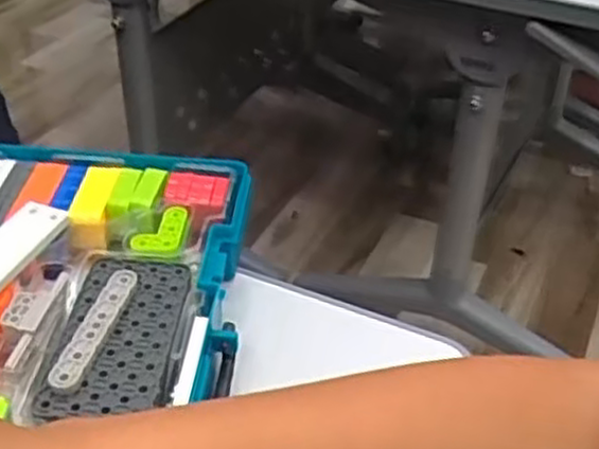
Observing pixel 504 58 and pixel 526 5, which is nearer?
pixel 526 5

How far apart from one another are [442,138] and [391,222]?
295 mm

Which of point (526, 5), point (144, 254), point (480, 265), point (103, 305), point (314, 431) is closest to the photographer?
point (314, 431)

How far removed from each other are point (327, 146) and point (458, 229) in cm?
32.3

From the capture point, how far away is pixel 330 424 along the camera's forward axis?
27.9 centimetres

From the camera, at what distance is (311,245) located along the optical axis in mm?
1415

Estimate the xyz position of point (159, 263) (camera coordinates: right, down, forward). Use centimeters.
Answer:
(-7.0, 1.9, 39.9)

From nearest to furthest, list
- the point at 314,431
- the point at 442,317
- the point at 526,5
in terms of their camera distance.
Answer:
the point at 314,431
the point at 526,5
the point at 442,317

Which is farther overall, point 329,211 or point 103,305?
point 329,211

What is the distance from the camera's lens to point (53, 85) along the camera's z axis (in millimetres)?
1992

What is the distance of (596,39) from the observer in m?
0.764

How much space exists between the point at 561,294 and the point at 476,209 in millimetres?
362

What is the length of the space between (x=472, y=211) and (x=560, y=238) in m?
0.256

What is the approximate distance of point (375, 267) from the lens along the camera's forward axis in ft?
4.760

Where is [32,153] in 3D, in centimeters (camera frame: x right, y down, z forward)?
(-15.6, -4.2, 46.8)

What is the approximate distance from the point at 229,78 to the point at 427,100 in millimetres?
465

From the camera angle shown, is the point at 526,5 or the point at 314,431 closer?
the point at 314,431

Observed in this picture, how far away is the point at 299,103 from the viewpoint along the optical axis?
160.2 centimetres

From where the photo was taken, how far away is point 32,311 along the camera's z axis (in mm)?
371

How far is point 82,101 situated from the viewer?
2.012 metres

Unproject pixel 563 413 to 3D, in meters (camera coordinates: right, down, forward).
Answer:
(0.099, 0.071, 0.303)

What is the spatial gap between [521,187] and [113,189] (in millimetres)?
1168

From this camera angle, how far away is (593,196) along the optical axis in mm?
1517
